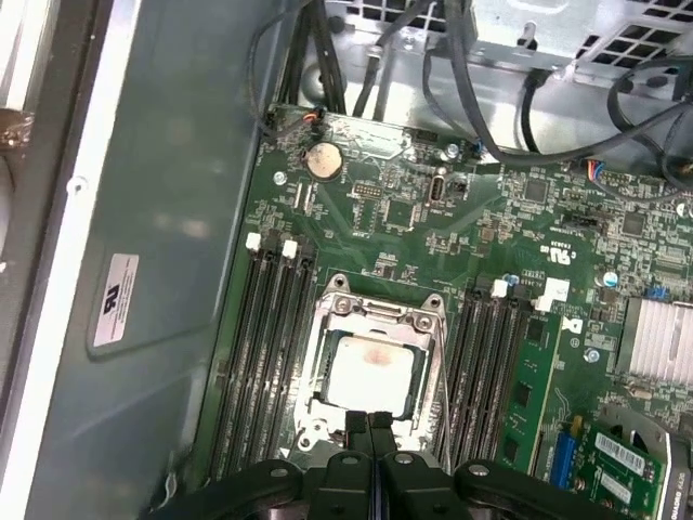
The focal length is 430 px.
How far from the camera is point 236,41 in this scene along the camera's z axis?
193mm

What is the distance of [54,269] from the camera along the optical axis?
0.101 metres

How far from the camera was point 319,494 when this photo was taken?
3.74 inches

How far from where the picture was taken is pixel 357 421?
14.7 centimetres

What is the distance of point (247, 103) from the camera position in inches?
8.85

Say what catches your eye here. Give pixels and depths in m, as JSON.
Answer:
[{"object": "cpu cover", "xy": [374, 314], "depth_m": 0.240}]

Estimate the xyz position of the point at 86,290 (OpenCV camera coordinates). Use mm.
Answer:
(-74, 8, 123)

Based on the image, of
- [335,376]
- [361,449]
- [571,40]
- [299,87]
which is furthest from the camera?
[299,87]

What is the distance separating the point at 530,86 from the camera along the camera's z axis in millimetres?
254

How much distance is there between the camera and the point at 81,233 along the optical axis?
101 mm

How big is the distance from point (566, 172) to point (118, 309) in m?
0.238

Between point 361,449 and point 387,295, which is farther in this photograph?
point 387,295

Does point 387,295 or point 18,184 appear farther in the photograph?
point 387,295

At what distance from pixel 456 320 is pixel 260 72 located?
0.175 meters

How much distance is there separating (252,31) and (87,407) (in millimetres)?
181

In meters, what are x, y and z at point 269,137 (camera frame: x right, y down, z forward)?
(-0.044, -0.075, 0.252)

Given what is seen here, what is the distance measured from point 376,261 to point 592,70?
0.178m

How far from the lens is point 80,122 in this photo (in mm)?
102
